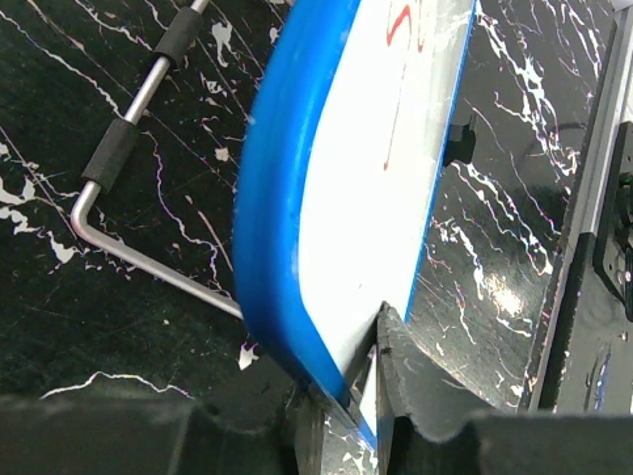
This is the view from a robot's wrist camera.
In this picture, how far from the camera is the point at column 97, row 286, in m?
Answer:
Roughly 0.187 metres.
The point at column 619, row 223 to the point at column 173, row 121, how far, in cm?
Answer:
Roughly 42.1 centimetres.
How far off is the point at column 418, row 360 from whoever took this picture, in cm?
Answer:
Roughly 10.4 centimetres.
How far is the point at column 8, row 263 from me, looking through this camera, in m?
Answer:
Roughly 0.172 metres.
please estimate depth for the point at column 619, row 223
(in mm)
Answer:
Roughly 458 millimetres.
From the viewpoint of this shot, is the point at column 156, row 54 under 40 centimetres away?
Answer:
Yes.
